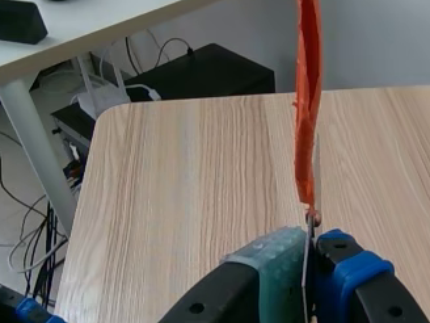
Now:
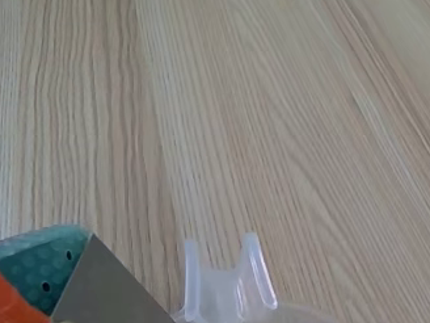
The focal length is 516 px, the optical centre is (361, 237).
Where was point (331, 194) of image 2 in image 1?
out of view
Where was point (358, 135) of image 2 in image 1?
out of view
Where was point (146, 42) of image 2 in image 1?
[283, 211]
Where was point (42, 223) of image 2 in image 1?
out of view
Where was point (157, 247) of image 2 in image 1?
out of view
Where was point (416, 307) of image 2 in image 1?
out of view
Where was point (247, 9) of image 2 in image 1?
[356, 179]
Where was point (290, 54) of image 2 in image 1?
[388, 220]
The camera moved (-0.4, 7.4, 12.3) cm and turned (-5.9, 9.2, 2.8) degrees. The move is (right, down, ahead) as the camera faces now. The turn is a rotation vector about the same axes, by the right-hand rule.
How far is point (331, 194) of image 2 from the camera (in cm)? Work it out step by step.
Same point in image 1: out of view, so can't triangulate
Depth ≈ 32.6 cm
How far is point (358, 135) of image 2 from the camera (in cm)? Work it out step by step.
Same point in image 1: out of view, so can't triangulate
Depth ≈ 36.4 cm
